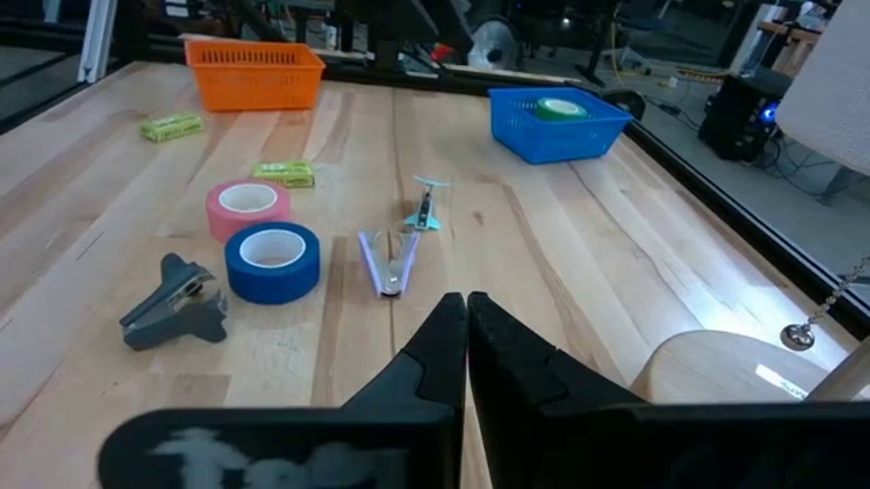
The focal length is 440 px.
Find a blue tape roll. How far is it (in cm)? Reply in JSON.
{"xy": [273, 250], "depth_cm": 29.7}
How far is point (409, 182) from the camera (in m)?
0.443
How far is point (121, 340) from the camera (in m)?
0.248
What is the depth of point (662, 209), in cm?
46.7
